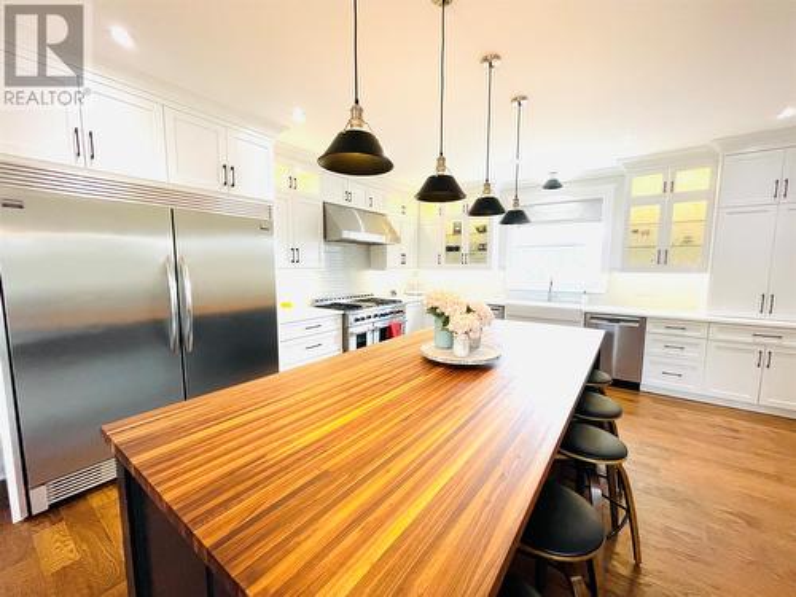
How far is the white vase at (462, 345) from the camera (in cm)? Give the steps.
Edge pixels: (461, 334), (461, 357)
Real size ≈ 12.9 cm
Size in pixels = 357 − 334 = 23 px
Focal length ≈ 340 px
Distance = focal length × real size ÷ size in pixels = 340 × 12.9 ÷ 23 = 190.7 cm
